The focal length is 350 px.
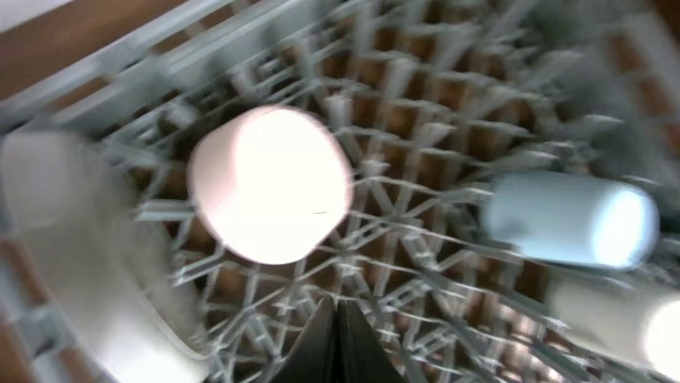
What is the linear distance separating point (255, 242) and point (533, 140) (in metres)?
0.268

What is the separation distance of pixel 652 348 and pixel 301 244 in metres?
0.244

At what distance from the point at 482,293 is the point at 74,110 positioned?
38.2 cm

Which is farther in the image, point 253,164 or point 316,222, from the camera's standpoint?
point 316,222

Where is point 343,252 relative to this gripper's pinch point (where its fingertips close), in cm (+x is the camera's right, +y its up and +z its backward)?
(0.6, -2.1, -22.0)

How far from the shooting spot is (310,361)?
0.198 feet

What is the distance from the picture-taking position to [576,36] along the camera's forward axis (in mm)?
290

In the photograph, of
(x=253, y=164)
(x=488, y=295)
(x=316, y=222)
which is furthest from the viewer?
(x=488, y=295)

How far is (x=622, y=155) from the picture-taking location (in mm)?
299

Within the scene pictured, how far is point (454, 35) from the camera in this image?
0.321 m

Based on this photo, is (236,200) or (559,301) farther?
(559,301)

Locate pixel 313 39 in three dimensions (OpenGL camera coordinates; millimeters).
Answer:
(-22, 143, -326)

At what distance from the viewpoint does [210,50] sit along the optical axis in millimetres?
286

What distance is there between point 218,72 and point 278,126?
121 millimetres

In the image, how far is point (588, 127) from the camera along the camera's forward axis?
304 millimetres

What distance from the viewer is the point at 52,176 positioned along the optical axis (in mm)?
177

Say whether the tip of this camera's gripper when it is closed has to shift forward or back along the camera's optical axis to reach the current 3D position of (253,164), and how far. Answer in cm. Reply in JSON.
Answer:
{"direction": "forward", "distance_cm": 12.3}

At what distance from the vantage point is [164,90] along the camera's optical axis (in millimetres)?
302

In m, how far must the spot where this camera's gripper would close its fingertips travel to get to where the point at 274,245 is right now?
0.147

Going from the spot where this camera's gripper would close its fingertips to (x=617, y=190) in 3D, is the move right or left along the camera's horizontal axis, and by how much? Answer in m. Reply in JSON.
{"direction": "right", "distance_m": 0.183}

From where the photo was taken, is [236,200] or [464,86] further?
[464,86]

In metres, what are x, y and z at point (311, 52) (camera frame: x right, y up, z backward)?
(-0.024, 0.131, -0.326)

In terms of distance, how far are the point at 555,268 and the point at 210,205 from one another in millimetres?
296

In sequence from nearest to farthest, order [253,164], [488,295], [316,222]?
1. [253,164]
2. [316,222]
3. [488,295]

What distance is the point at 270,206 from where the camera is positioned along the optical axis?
0.222m

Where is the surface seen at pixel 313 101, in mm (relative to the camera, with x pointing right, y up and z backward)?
(-22, 84, -325)

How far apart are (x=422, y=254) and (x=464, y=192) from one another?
0.078 metres
